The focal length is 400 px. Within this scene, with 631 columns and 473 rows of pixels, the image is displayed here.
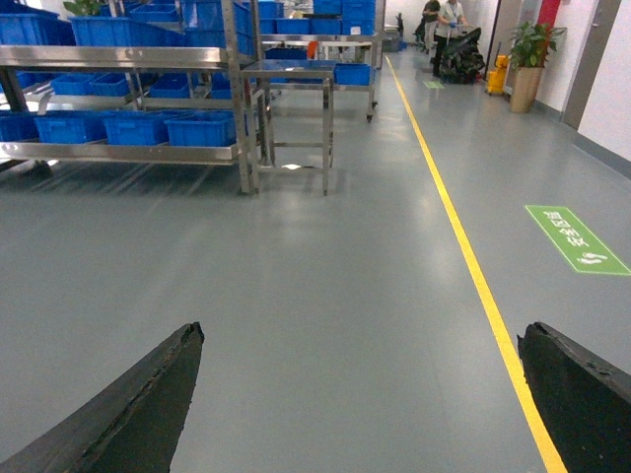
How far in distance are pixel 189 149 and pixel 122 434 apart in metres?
2.487

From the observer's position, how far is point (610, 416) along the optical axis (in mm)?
73

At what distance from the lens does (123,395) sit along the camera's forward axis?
7.2cm

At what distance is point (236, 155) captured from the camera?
7.992 feet

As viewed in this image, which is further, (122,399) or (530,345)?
(530,345)

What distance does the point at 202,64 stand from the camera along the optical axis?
6.953ft

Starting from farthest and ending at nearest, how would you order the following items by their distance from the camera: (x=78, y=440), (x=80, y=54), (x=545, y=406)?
(x=80, y=54)
(x=545, y=406)
(x=78, y=440)

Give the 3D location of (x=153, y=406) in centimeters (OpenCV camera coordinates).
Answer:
(-3.2, 3.1, 7.6)

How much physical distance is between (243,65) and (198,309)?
1606 millimetres

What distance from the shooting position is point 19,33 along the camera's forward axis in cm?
212.9

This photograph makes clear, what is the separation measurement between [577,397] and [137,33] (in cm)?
265.7

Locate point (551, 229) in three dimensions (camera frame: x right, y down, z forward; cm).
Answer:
(132.0, -9.4, 227.0)

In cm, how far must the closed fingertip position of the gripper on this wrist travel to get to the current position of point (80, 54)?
263.7

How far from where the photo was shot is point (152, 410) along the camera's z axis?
7.5cm

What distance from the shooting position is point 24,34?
2129mm

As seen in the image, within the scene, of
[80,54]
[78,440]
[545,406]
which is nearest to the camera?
[78,440]

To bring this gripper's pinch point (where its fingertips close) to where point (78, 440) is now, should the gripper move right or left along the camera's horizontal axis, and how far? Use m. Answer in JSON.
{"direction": "left", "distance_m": 0.047}

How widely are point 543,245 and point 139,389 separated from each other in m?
2.361

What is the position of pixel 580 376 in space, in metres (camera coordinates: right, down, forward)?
(0.053, 0.027, 0.080)

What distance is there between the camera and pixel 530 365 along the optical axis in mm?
96

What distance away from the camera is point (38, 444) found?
0.061 m

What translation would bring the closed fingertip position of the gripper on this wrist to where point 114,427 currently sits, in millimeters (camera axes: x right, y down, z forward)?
(-43, 7, -36)

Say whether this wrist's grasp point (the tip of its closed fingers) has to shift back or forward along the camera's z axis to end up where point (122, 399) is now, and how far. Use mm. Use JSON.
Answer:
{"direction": "back", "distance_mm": 30}

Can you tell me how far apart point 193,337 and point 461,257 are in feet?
6.651

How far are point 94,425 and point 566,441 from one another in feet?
0.302

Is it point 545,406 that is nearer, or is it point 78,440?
point 78,440
